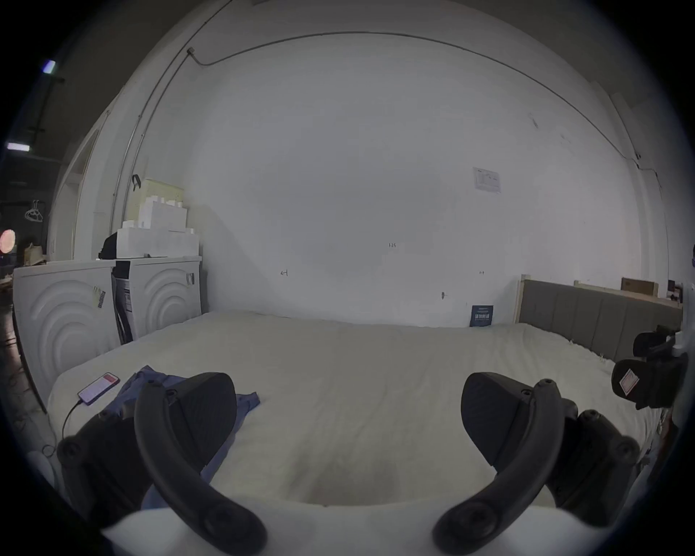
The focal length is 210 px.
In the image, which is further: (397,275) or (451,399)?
(397,275)

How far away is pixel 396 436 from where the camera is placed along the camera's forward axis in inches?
13.23

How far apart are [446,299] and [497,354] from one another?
552 mm

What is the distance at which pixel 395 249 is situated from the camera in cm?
118.2

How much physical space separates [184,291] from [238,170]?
2.969 feet

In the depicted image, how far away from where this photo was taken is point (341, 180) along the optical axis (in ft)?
3.846

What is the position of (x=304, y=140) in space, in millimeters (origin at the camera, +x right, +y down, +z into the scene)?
(-286, -927, 1161)

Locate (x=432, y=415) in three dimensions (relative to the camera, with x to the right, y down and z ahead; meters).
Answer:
(0.200, 0.323, 0.392)

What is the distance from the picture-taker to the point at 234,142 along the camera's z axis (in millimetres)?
1194

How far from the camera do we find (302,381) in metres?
0.533

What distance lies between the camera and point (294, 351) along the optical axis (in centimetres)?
72.4

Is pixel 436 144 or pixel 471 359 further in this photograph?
pixel 436 144

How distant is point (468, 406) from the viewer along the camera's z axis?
70 mm

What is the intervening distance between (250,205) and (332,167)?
0.590 metres

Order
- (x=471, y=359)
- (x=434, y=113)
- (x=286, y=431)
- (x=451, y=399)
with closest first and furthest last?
(x=286, y=431) → (x=451, y=399) → (x=471, y=359) → (x=434, y=113)

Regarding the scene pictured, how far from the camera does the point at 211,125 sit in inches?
46.79

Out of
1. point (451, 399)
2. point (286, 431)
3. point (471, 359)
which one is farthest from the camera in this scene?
point (471, 359)

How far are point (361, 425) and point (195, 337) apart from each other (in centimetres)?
76.6

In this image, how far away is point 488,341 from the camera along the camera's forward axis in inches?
31.93

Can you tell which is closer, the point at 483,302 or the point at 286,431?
the point at 286,431

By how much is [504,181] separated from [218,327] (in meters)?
1.989

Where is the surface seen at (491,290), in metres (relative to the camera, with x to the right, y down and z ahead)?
(0.951, 0.076, 1.154)

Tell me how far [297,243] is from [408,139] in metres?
0.991
